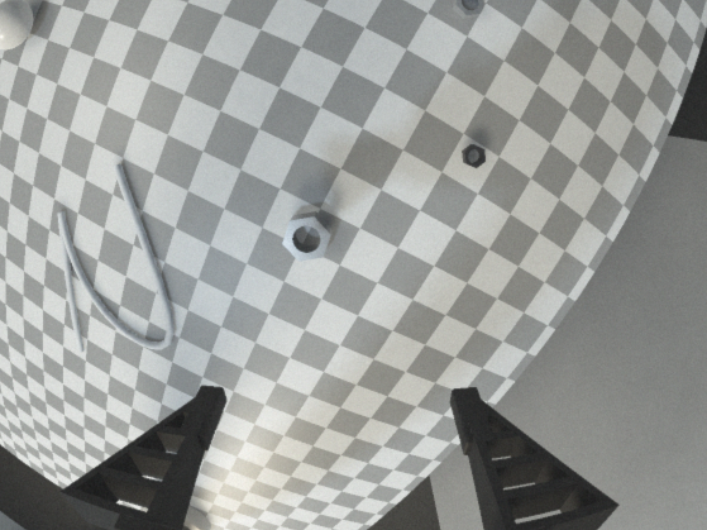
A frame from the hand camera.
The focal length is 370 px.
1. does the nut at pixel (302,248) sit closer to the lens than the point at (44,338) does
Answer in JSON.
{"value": true}
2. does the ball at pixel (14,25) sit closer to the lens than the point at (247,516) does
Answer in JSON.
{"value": true}
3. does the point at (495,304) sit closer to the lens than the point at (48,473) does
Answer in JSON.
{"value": true}
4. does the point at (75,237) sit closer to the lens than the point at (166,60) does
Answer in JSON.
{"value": false}
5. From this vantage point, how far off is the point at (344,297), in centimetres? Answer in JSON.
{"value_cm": 24.7}
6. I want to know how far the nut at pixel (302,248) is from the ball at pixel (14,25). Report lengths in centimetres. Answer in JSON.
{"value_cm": 27.1}
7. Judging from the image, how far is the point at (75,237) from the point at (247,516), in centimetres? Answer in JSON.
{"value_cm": 34.7}
